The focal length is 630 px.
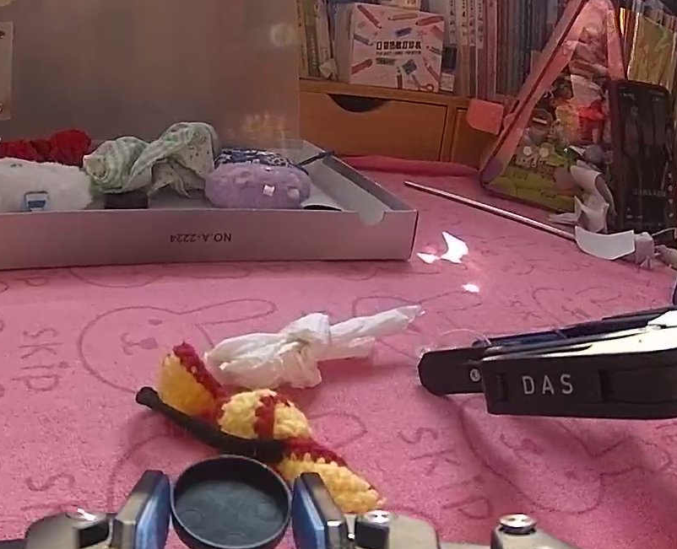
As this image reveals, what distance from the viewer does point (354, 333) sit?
28.4 centimetres

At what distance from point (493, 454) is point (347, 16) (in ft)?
1.907

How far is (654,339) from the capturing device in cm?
18.4

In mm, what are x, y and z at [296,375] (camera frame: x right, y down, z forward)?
(-17, 41, 256)

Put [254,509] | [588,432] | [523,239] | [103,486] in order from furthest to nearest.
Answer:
[523,239] → [588,432] → [103,486] → [254,509]

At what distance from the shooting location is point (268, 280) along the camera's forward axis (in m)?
0.368

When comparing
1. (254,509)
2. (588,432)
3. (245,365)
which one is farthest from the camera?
(588,432)

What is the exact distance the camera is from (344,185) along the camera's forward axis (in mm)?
526

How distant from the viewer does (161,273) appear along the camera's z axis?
358 mm

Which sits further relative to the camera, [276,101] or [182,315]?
[276,101]

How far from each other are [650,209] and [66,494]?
1.969 feet

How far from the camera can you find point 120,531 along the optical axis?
0.098 m

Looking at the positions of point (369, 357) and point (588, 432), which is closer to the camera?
point (588, 432)

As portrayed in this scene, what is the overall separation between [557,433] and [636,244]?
33.7 centimetres

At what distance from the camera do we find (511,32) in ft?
2.594

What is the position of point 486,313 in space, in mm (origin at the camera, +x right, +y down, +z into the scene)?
(91, 22, 381)

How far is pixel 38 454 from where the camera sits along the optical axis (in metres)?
0.198

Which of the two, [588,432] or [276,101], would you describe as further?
[276,101]

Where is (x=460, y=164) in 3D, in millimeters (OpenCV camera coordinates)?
(155, -139, 778)

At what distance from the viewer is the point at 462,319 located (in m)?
0.365

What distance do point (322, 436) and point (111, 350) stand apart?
0.349 ft

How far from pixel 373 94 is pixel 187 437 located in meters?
0.563

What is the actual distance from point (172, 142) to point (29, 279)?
174 mm
